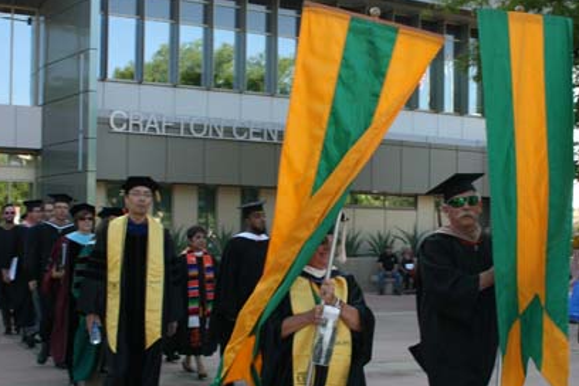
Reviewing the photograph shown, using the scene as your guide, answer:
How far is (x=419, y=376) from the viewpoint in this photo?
9.41 meters

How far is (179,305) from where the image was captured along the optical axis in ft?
21.8

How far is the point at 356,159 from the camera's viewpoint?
4258 millimetres

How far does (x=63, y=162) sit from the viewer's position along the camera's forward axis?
19890 millimetres

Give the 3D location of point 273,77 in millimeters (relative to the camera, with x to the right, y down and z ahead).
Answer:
(-450, -3201, 23964)

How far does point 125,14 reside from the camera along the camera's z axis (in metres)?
22.3

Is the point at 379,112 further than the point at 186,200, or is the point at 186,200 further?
the point at 186,200

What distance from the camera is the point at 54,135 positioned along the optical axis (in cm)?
2046

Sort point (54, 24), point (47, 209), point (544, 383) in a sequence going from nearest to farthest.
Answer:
point (544, 383) < point (47, 209) < point (54, 24)

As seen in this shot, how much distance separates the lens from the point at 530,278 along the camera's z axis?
176 inches

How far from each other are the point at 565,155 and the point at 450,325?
1.11m

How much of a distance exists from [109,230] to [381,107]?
292 cm

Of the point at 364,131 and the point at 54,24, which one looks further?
the point at 54,24

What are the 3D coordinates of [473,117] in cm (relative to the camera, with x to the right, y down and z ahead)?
(579, -238, 2696)

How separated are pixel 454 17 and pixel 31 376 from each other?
2000 cm

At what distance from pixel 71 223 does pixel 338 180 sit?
23.0 ft

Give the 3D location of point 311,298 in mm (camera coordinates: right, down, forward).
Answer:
(113, 543, 4351)

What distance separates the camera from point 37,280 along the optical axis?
10413 millimetres

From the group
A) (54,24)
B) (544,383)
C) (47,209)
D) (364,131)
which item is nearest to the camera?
(364,131)

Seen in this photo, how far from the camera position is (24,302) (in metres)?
11.7

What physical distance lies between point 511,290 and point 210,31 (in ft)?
64.7

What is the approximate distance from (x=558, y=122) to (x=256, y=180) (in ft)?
61.7

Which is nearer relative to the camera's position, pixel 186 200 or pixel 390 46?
pixel 390 46
